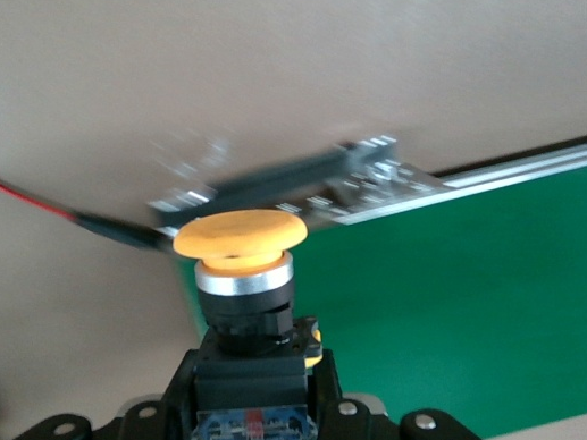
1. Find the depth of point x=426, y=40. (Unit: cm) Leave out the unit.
24.7
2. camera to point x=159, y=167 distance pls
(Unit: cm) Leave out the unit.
25.5
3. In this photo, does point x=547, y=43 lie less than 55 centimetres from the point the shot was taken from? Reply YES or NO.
YES.
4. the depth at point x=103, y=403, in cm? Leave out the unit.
30.2
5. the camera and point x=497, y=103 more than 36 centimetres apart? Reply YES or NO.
NO.
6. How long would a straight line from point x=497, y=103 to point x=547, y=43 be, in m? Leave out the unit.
0.043
